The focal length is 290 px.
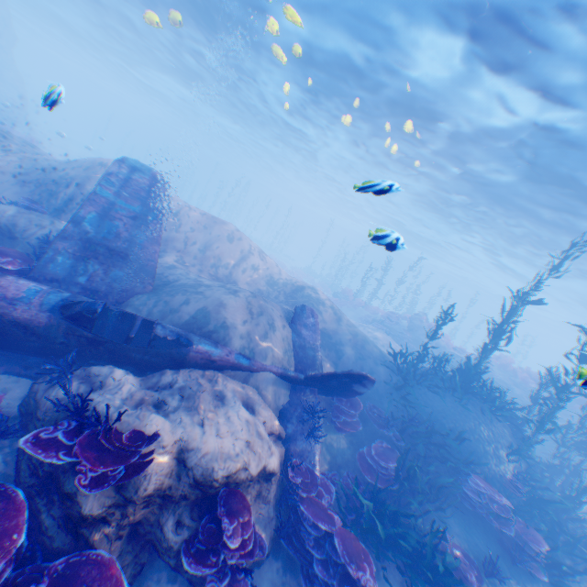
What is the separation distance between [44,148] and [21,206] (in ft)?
89.9

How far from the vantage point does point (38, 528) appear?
405 centimetres

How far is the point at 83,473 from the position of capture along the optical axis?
141 inches

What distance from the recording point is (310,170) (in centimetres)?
3966

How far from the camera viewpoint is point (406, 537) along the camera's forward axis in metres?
6.72

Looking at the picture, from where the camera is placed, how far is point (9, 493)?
3.62m

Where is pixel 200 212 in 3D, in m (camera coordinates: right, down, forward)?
(-4.11, -3.59, 12.97)

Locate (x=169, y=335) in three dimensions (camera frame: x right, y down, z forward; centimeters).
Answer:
(-273, 92, 645)

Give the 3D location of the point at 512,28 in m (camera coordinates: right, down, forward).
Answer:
(6.57, -7.95, 8.81)

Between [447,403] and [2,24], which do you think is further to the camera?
[2,24]

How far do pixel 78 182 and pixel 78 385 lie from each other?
9.77 meters

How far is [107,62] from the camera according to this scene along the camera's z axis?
136ft

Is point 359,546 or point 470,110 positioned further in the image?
point 470,110

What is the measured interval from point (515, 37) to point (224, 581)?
15245mm

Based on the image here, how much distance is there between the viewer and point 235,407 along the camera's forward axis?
5.97 meters

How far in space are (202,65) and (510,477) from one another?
106ft

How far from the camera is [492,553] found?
7633mm

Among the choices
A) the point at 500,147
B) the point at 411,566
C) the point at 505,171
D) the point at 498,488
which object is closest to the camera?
the point at 411,566

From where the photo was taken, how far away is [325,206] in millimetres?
66062

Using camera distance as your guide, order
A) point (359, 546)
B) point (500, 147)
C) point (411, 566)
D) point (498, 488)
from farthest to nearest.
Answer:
point (500, 147) → point (498, 488) → point (411, 566) → point (359, 546)

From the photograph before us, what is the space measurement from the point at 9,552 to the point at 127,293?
5710mm

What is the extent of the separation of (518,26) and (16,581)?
15928mm

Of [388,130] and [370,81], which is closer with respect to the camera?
[370,81]
